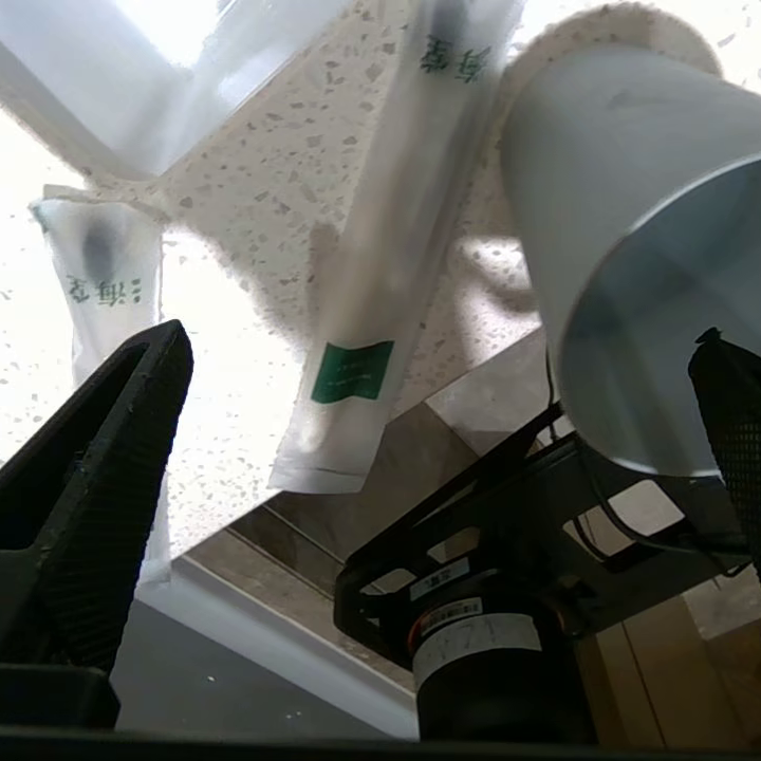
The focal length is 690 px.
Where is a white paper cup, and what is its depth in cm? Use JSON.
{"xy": [718, 215], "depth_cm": 19.7}
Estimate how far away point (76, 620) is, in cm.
8.6
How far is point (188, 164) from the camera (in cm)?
22.2
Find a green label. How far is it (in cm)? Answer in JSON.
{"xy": [351, 373], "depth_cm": 26.1}
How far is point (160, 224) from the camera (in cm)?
23.2
